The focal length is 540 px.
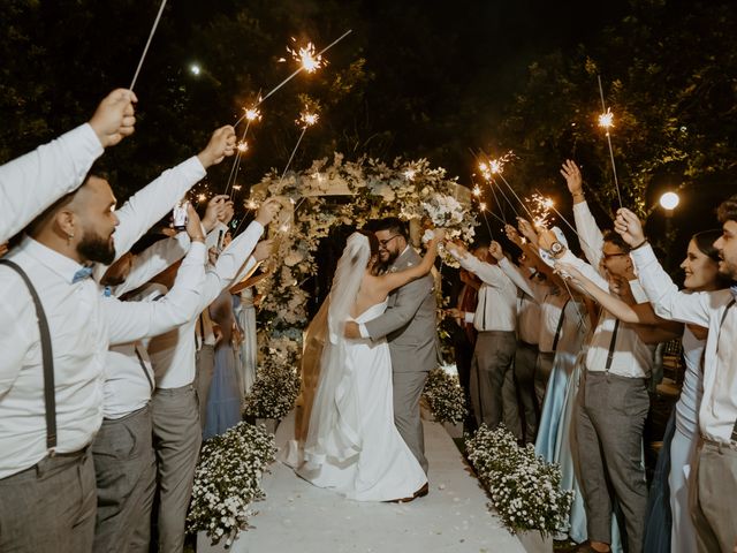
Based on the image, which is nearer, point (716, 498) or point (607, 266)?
point (716, 498)

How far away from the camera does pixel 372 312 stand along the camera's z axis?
15.4 feet

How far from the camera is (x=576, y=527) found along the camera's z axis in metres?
4.34

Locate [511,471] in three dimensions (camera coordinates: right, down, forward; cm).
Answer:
(109, 148, 411)

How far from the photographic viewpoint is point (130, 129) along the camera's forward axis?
7.18 ft

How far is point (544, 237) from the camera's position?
4.01m

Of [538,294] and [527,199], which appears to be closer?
[538,294]

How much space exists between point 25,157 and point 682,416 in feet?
11.6

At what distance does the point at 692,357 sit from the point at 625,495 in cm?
115

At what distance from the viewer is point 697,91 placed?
10.9m

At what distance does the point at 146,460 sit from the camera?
2955mm

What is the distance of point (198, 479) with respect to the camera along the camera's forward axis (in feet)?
12.7

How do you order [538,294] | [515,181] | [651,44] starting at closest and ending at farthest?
[538,294] < [651,44] < [515,181]

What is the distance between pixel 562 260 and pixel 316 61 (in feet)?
8.05

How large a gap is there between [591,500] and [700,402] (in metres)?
1.40

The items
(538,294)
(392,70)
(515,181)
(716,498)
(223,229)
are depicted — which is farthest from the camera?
(392,70)

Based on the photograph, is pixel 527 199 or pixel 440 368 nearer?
pixel 440 368

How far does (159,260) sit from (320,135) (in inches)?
527

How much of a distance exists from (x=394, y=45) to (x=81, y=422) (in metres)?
18.0

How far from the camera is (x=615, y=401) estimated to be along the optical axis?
3729mm

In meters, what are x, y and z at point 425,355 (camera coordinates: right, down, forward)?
(0.50, 0.69, 4.77)

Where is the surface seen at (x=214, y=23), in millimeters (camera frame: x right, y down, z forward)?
(-4513, -7420, 15914)

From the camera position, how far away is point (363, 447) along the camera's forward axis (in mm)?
4484
